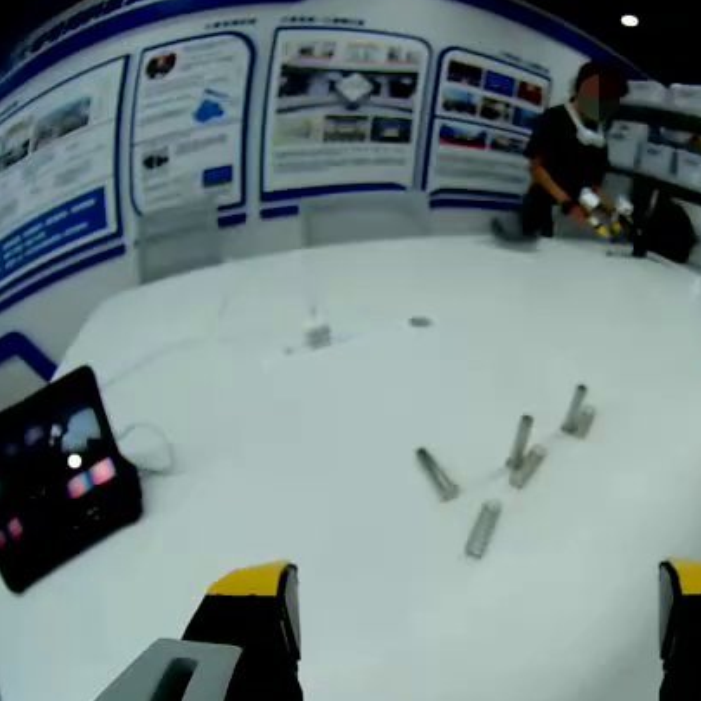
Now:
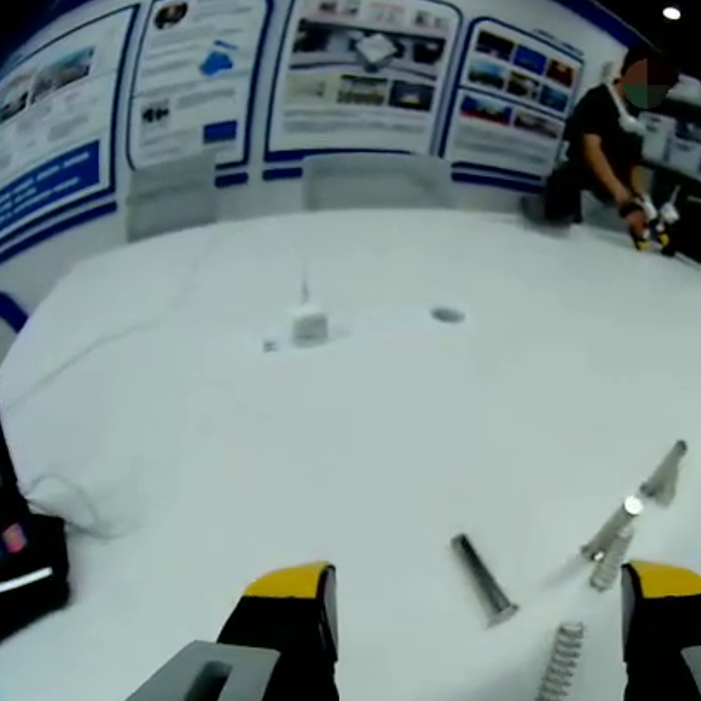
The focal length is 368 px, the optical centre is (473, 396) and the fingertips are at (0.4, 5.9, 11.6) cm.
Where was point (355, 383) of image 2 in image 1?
[353, 370]
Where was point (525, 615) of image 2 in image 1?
[464, 497]
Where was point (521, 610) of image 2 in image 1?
[462, 494]
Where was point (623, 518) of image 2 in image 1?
[525, 430]
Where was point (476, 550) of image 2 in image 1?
[431, 456]
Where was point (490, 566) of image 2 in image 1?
[441, 468]
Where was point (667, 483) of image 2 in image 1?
[581, 423]
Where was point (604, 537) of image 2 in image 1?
[518, 450]
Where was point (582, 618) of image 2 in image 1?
[500, 500]
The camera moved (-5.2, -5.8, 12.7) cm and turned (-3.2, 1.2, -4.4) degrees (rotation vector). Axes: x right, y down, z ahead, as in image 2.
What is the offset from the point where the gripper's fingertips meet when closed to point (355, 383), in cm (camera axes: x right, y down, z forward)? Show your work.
Same point in image 1: (353, 370)
Lens distortion: small
Corrected for the turn = (353, 370) rotated by (3.2, -1.2, 4.4) degrees = (347, 339)
Disparity in y = 339 − 383 = -44 px
Pixels from centre = 339 − 396 = -57 px
Depth = (focal length × move down − pixels from centre × move ahead) ÷ disparity = (368 × (-5.8) − (-57) × 12.7) ÷ (-44) = (-2134.4 − (-723.9)) ÷ (-44) = -1410.5 ÷ (-44) = 32.1 cm
Right of the camera ≈ -10.6 cm
Down from the camera ≈ -1.2 cm
Offset = (right, down, depth) − fingertips = (-10.6, -1.2, 32.1) − (0.4, 5.9, 11.6) = (-11.0, -7.1, 20.5) cm
If I closed now, would that point be between the fingertips? no
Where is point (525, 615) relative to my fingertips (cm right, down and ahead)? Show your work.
Same point in image 1: (464, 497)
Lens distortion: too large to triangulate
Estimated depth ≈ 18.6 cm
Right of the camera ≈ 3.0 cm
Down from the camera ≈ 12.8 cm
Offset = (right, down, depth) − fingertips = (3.0, 12.8, 18.6) − (0.4, 5.9, 11.6) = (2.6, 6.9, 7.0) cm
If I closed now, would that point be between the fingertips? no
